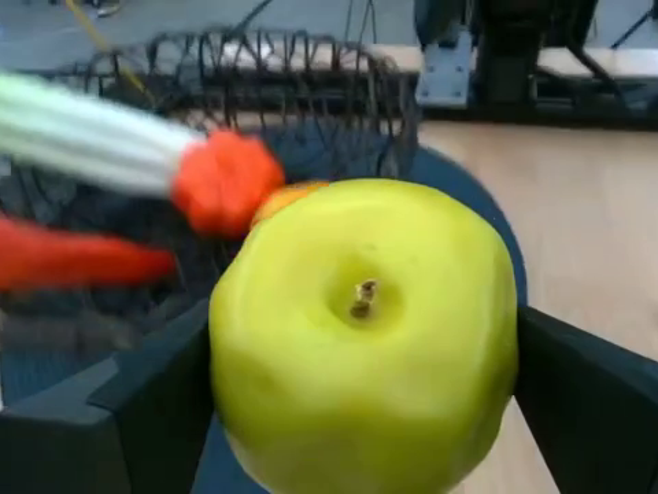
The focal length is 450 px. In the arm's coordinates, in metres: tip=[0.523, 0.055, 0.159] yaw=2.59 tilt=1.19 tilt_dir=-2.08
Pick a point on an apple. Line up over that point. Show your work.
Apple: at (362, 330)
Spot straight below the gripper: (362, 328)
Error right in the picture ≈ 0.000 m
Error up in the picture ≈ -0.019 m
Picture right, in the arm's axes = (cos(yaw), sin(yaw)) = (cos(2.59), sin(2.59)) = (-0.852, 0.524)
Picture up, in the arm's axes = (-sin(yaw), cos(yaw)) = (-0.524, -0.852)
Move = error right × picture right + error up × picture up = 0.000 × (-0.852, 0.524) + (-0.019) × (-0.524, -0.852) = (0.010, 0.016) m
Target = tip + move = (0.523, 0.055) + (0.010, 0.016) = (0.533, 0.071) m
Distance to move = √(0.010² + 0.016²) = 0.019 m
Already lined up (within 0.02 m)? 0.019 < 0.02, so yes
